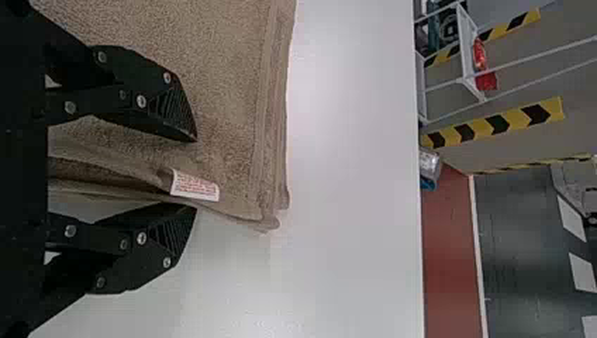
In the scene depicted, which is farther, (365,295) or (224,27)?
(365,295)

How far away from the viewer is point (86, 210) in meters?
0.176

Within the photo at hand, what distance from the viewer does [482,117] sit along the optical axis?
1881mm

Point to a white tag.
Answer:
(195, 186)

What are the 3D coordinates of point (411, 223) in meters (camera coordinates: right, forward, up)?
(0.136, 0.383, -0.070)

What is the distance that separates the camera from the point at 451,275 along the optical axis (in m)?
2.282

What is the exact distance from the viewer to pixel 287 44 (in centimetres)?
27.7

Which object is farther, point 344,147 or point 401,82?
point 401,82

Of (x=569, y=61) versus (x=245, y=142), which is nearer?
(x=245, y=142)

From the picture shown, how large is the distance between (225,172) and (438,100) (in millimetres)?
2182

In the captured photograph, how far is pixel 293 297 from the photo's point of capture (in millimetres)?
252

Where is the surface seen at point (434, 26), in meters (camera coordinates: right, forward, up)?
(1.024, 2.368, 1.106)

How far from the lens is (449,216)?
7.964 feet

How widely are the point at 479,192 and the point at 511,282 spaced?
97.9cm

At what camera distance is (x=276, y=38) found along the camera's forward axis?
0.878ft

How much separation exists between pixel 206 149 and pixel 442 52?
243.7cm

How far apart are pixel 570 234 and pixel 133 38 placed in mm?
7041

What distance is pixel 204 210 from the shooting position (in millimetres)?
204

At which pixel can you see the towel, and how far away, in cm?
[211,85], 22.3 cm
